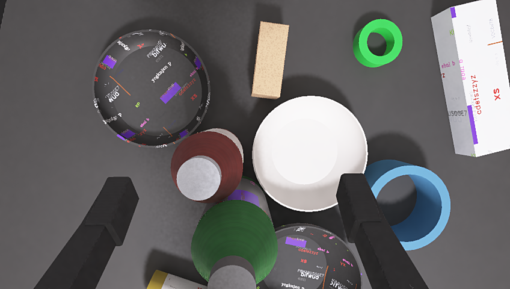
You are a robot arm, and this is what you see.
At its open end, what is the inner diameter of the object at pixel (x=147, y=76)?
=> about 12.3 centimeters
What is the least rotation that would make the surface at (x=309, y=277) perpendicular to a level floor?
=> about 90 deg
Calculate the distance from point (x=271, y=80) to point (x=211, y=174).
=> about 14.7 centimeters
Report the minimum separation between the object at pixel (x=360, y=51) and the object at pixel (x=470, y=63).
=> about 4.9 centimeters
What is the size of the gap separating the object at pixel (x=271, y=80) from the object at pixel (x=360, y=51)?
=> about 8.4 centimeters
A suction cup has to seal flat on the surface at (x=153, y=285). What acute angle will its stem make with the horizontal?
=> about 40 deg
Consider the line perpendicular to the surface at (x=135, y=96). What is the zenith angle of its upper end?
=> about 0 deg
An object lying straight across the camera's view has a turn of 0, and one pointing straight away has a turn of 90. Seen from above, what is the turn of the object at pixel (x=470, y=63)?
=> about 76 deg
